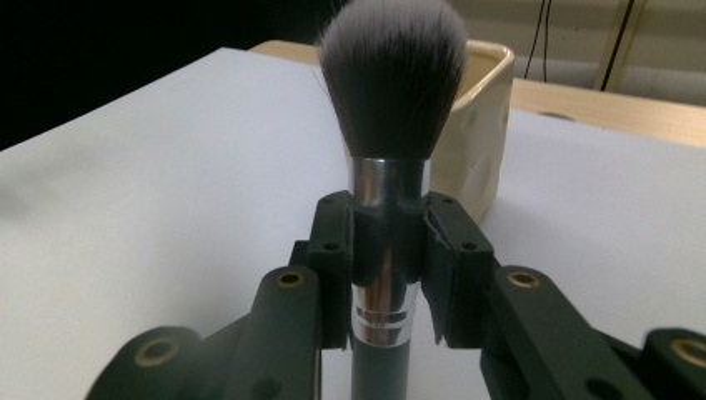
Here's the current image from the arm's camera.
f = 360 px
pixel (673, 119) depth value	328 mm
additional distance pixel (200, 155) beyond pixel (195, 322)	151 mm
pixel (165, 272) depth value	265 mm
depth order pixel (220, 282) vs pixel (442, 244) - farther	Pixel (220, 282)
pixel (631, 67) camera range	1179 mm
spatial distance pixel (631, 67) to pixel (200, 155)	1401 mm
